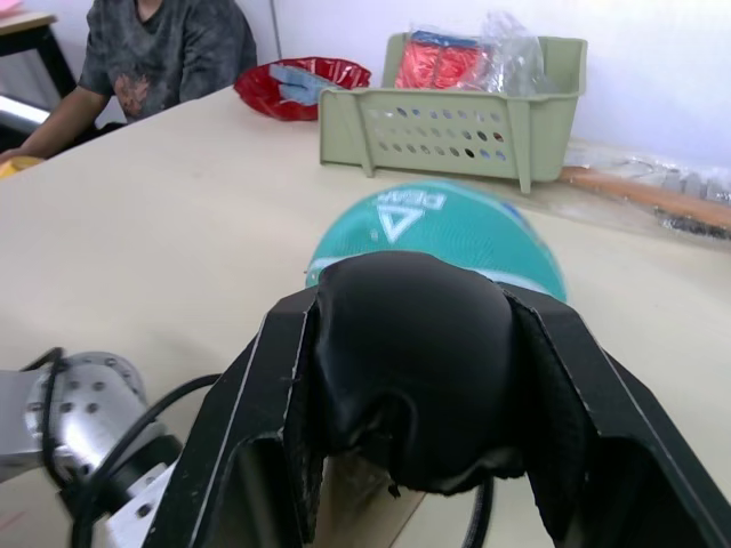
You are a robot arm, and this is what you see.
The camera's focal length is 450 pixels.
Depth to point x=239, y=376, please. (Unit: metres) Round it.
0.06
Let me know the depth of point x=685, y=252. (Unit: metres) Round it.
0.44
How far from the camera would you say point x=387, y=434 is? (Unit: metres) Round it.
0.06
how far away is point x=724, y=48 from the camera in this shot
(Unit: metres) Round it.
0.54
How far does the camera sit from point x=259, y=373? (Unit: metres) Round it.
0.06
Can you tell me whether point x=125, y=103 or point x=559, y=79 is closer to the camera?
point x=559, y=79
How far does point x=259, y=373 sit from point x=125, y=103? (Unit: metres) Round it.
1.37
